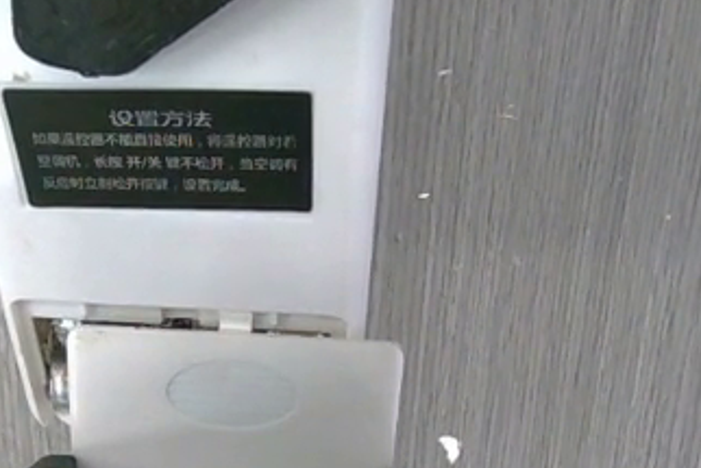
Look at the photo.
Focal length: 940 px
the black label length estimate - 3.6 centimeters.
